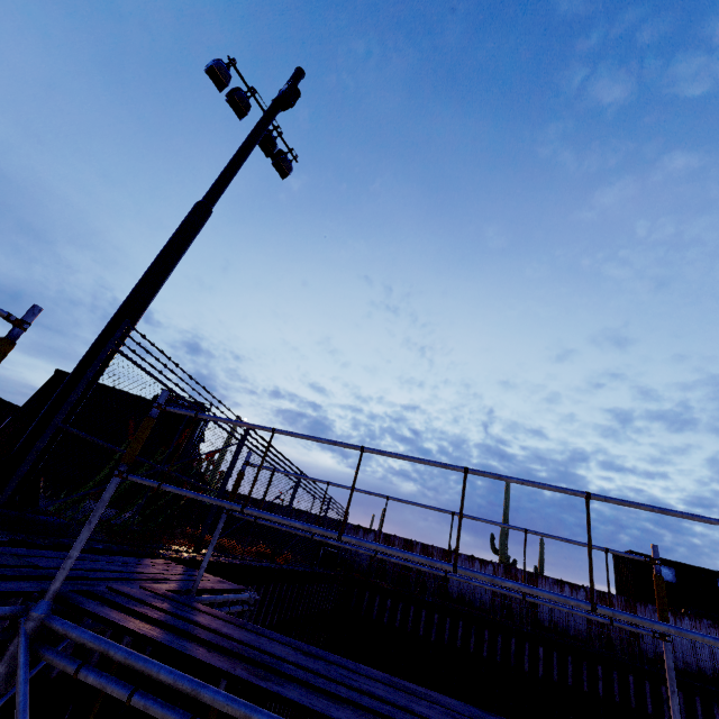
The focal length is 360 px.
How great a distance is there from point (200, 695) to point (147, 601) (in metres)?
1.23

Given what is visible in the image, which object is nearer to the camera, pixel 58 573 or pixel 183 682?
pixel 183 682

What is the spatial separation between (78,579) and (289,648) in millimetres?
1775

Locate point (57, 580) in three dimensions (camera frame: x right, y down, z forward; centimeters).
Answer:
(-177, 129, 211)

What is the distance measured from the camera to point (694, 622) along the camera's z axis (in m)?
15.4

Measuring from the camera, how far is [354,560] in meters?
18.8

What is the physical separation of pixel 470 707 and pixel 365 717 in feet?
3.81

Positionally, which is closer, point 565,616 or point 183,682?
point 183,682

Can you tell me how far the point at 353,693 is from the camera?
2096 millimetres

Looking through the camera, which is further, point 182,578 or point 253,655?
point 182,578

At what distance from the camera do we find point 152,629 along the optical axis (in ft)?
6.97

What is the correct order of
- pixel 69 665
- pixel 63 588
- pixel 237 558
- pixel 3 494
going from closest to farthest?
pixel 69 665
pixel 63 588
pixel 3 494
pixel 237 558

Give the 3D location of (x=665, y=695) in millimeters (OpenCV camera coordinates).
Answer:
(10811, 11882, 12695)

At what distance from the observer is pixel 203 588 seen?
389 centimetres

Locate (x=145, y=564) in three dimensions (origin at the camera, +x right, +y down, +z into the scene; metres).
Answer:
(-2.54, 2.43, 4.26)

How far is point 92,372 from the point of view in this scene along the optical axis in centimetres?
456

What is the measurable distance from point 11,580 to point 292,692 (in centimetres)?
207

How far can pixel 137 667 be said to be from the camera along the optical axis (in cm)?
182

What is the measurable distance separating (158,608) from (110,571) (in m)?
1.19

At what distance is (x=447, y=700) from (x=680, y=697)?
1743 centimetres

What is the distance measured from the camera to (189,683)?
175 centimetres

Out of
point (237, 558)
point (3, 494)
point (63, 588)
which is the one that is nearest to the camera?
point (63, 588)

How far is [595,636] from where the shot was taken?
51.4 feet
